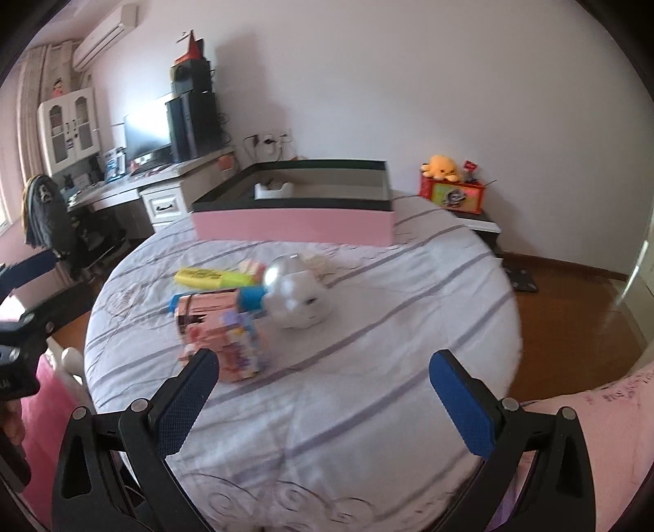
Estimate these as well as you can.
farther item, the spot at pixel (x=441, y=175) vs the spot at pixel (x=511, y=354):
the spot at pixel (x=441, y=175)
Euclidean the spot at pixel (x=441, y=175)–the spot at pixel (x=174, y=280):
119 cm
the spot at pixel (x=173, y=326)/the spot at pixel (x=251, y=96) farther from lens:
the spot at pixel (x=251, y=96)
the spot at pixel (x=174, y=280) depth (from camera):
27 cm
the spot at pixel (x=148, y=153) distance to camera:
123 cm
